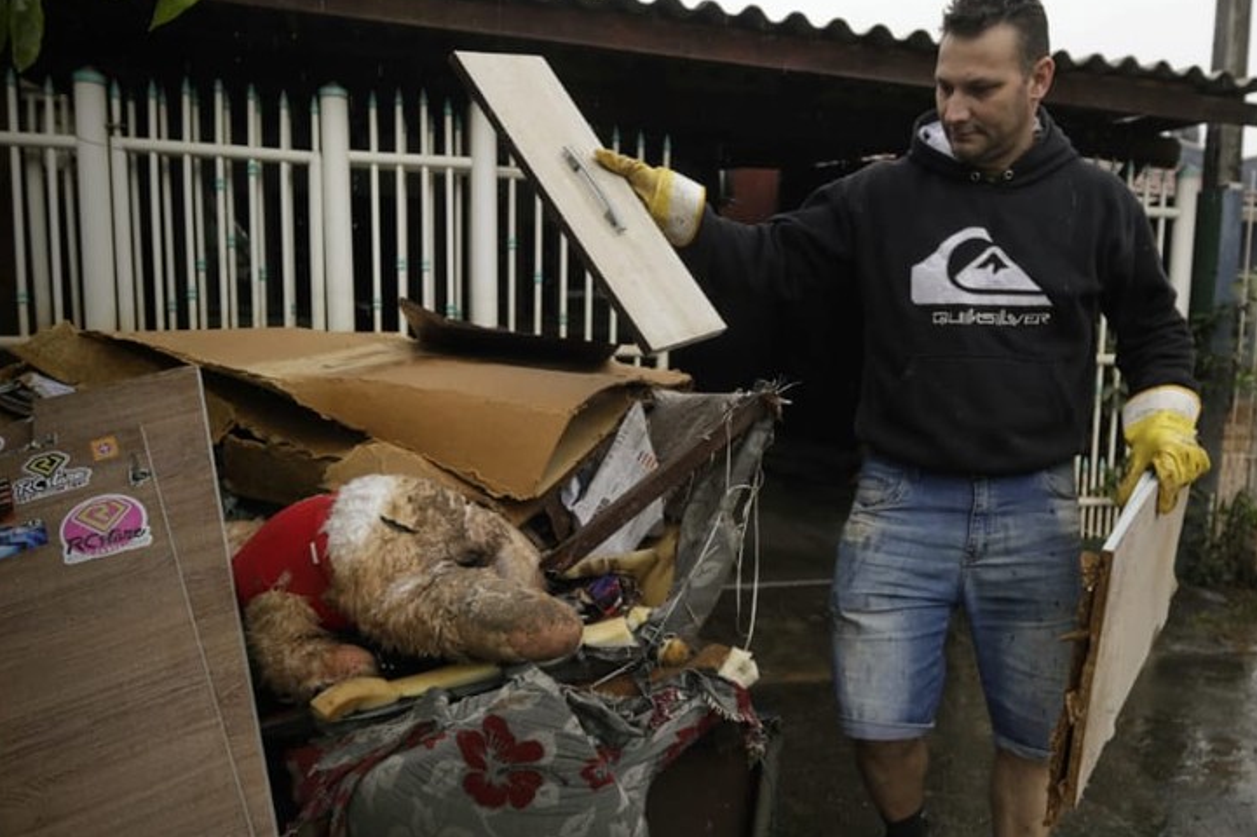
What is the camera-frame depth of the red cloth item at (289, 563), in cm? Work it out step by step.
Edges: (332, 493), (332, 631)
Actual span across the view ≈ 26.7 cm
Span in pixels = 631 - 493 = 138 px
Focal length ≈ 930 px
Depth = focal length * actual span / span in pixels = 930 * 26.7 / 138 = 179.9 cm
